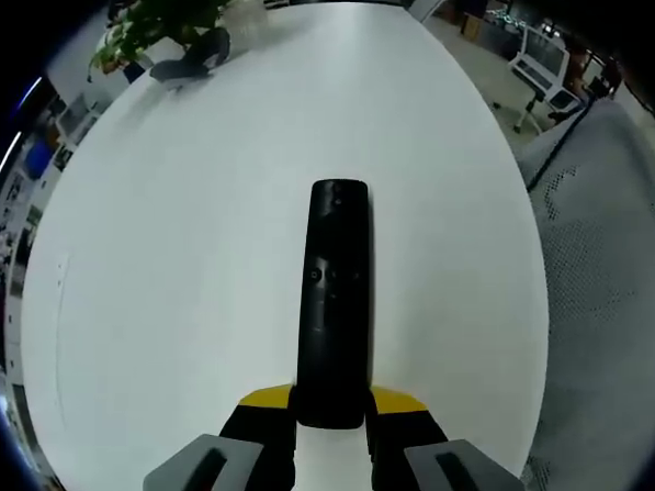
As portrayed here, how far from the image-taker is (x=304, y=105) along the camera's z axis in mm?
219

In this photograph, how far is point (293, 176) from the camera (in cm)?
18.0

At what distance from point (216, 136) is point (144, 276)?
0.160m

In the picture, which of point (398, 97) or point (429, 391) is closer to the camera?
point (429, 391)

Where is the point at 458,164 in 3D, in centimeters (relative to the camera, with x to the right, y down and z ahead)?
(11.6, -7.7, 17.7)

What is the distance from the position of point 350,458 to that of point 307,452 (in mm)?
28

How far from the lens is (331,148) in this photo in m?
0.189

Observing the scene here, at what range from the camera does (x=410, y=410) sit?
72 millimetres

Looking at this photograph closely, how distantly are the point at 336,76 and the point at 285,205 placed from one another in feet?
0.698

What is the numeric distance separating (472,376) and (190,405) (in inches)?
7.88

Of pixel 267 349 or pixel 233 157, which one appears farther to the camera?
pixel 233 157

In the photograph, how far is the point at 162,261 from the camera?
16.1 centimetres

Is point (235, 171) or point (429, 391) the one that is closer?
point (429, 391)

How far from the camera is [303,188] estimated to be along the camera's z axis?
0.571ft

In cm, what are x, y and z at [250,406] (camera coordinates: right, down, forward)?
(-3.2, 6.4, 7.3)

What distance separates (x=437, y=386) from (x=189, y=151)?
312mm

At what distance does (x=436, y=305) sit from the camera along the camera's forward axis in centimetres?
13.4

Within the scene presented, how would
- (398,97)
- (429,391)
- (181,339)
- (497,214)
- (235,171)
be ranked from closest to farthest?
(429,391)
(181,339)
(497,214)
(235,171)
(398,97)

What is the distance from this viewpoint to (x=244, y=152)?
0.197 m

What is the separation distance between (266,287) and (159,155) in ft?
0.768

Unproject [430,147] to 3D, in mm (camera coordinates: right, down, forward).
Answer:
(93, -92, 185)

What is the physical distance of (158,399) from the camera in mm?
117

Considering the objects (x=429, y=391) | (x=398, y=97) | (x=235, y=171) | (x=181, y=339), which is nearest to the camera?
(x=429, y=391)
